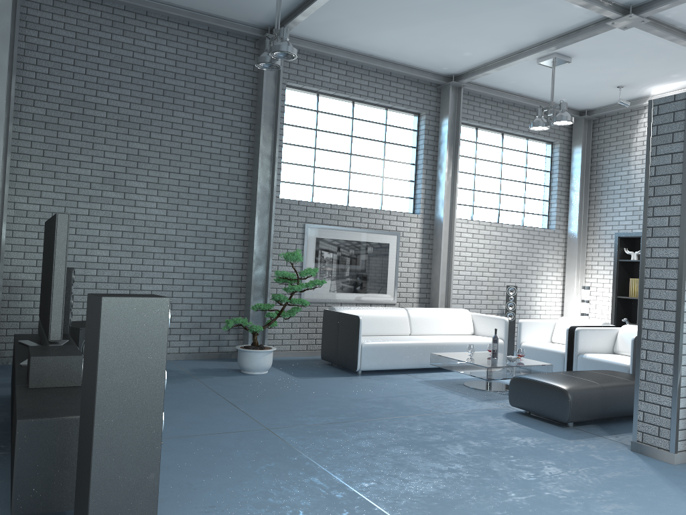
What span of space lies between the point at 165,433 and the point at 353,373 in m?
2.99

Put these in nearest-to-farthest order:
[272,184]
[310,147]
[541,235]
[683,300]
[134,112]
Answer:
[683,300] → [134,112] → [272,184] → [310,147] → [541,235]

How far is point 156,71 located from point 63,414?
16.9 ft

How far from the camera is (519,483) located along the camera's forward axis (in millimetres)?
3429

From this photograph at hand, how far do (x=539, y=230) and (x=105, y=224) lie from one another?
263 inches

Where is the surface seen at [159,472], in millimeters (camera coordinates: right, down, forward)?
(-660, 771, 2134)

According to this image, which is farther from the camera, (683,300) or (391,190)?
(391,190)

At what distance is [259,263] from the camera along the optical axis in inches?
282

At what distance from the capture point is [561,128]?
9.98 metres

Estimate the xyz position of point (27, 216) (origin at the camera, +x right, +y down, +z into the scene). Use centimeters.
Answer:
(-327, -42, 614)

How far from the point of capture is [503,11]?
6343 mm

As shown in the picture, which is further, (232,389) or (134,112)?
(134,112)

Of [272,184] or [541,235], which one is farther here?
[541,235]

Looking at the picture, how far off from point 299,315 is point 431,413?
3024 mm

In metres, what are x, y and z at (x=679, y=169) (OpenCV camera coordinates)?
(2.28, -0.59, 4.03)

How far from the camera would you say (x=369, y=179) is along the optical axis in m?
8.39

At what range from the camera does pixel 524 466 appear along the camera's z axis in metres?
3.74

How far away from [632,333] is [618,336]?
0.18 meters

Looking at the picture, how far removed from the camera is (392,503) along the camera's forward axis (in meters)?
3.02

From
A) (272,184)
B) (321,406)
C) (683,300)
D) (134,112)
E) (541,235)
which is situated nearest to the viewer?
(683,300)

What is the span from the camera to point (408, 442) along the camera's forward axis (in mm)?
4125

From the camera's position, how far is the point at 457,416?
16.3 ft

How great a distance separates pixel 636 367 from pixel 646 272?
0.67 m
